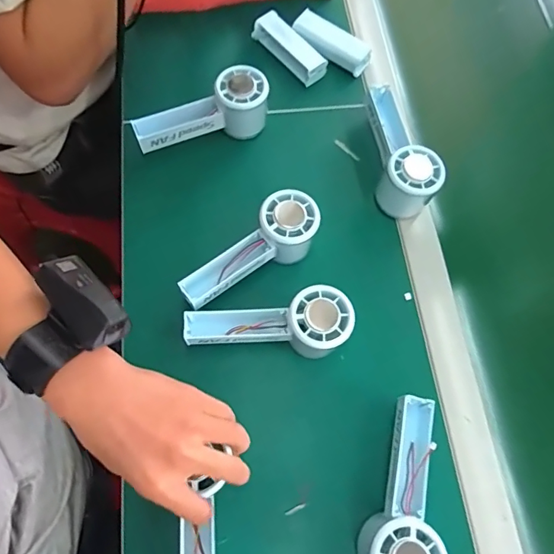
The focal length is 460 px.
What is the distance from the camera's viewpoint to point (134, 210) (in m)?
0.533

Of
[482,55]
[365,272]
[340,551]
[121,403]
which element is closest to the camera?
[121,403]

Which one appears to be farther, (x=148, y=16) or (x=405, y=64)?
(x=405, y=64)

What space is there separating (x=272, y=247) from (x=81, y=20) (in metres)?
0.271

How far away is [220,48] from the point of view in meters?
0.616

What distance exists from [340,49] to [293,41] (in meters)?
0.063

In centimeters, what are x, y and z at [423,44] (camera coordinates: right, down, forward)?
(61.6, -97.3, 192.4)

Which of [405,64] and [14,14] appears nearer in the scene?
[14,14]

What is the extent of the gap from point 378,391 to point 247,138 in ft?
1.046

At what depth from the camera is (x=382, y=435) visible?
42.4 centimetres

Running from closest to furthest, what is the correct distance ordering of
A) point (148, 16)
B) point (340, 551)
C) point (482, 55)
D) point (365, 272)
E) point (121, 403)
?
1. point (121, 403)
2. point (340, 551)
3. point (365, 272)
4. point (148, 16)
5. point (482, 55)

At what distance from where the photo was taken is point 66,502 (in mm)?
416

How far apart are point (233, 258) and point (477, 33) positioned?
1870mm

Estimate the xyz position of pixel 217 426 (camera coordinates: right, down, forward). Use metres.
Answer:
(-0.044, 0.110, 0.334)

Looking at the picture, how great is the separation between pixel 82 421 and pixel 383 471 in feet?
0.866

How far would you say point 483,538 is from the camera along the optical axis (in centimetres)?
38.5

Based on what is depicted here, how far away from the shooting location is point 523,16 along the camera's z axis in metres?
1.744

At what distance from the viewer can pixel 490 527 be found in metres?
0.389

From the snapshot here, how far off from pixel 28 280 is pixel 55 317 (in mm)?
42

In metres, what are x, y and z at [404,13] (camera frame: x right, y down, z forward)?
(0.519, -1.067, 1.861)

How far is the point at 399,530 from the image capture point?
13.56 inches

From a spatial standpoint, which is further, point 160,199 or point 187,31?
point 187,31

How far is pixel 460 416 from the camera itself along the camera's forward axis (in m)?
0.433
